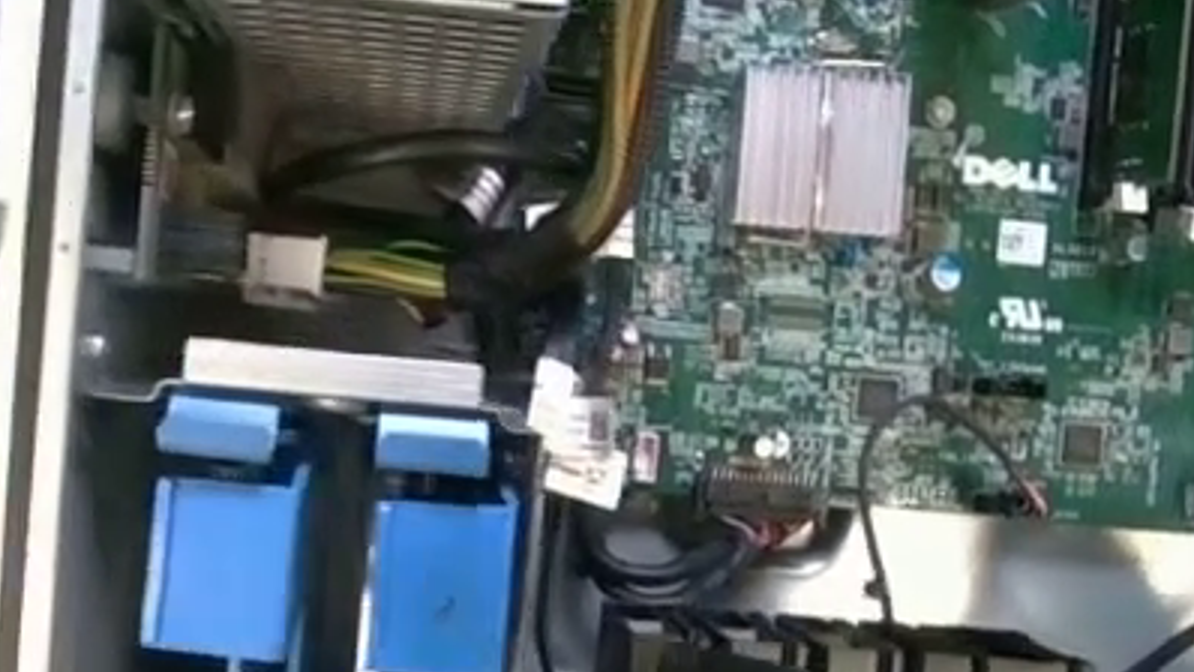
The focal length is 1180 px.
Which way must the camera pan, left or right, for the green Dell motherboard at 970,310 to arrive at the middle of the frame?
right
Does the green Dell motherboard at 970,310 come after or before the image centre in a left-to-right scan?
after
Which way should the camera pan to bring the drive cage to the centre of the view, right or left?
left
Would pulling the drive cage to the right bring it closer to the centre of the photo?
yes
